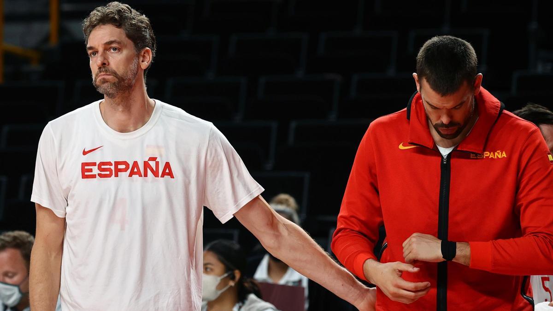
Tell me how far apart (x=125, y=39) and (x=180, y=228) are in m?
0.69

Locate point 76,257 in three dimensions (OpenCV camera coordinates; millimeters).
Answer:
(-664, 339, 4586)

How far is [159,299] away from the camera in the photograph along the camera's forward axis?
14.9 feet

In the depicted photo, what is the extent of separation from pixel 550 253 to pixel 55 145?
171 centimetres

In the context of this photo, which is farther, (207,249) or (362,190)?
(207,249)

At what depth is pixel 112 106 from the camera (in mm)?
4812

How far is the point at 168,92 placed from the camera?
43.7 ft

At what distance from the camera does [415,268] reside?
169 inches

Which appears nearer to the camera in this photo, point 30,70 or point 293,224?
point 293,224

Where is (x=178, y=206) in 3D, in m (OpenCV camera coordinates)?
(-0.33, 0.17, 4.66)

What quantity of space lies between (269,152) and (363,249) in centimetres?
715

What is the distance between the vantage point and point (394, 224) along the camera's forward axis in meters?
4.58

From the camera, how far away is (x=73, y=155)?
4.65m

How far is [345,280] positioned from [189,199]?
29.8 inches

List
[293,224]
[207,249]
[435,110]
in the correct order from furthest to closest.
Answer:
[207,249] > [293,224] > [435,110]

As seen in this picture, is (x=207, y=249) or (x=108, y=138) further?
(x=207, y=249)

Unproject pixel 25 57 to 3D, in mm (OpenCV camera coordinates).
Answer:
(-3310, -1292, 18156)

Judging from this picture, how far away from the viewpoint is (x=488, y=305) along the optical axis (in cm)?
438

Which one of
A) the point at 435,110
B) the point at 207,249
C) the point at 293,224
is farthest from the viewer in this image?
the point at 207,249

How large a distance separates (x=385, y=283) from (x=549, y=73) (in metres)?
7.27

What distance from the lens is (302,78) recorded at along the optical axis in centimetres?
1277

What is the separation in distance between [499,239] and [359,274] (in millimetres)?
547

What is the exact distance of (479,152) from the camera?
14.5 ft
